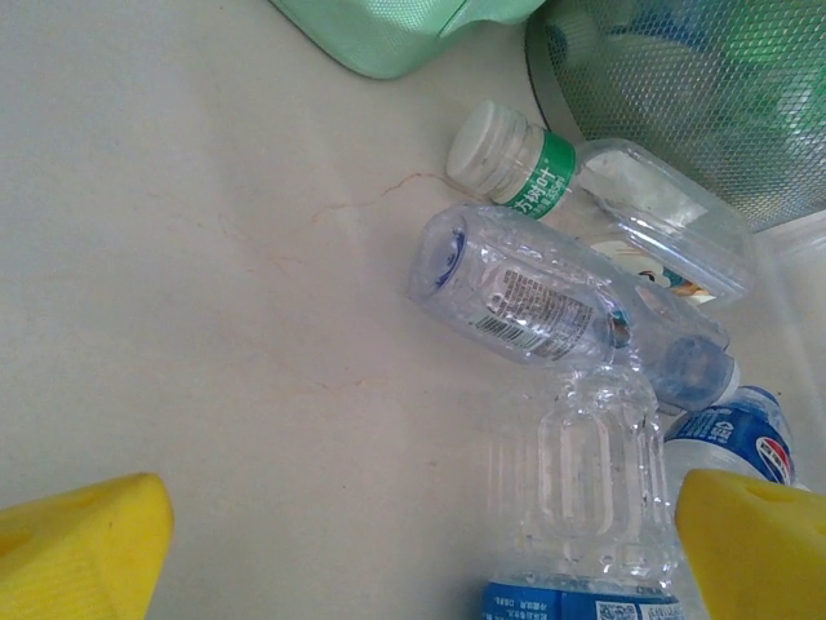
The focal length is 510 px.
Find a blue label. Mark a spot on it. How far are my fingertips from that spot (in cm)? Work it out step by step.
Where the fingertips would meet: pixel (422, 498), depth: about 9.4 cm
Blue label: pixel (506, 601), depth: about 15.8 cm
Ahead = object depth - fingertip depth = 15.8 - 9.4 = 6.4 cm
Right of the fingertips: about 2.8 cm
Down from the fingertips: about 5.7 cm
Straight-line distance = sqrt(ahead^2 + right^2 + down^2) = sqrt(6.4^2 + 2.8^2 + 5.7^2) = 9.0 cm
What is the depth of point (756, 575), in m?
0.073
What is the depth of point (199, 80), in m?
0.187
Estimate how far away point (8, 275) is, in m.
0.137
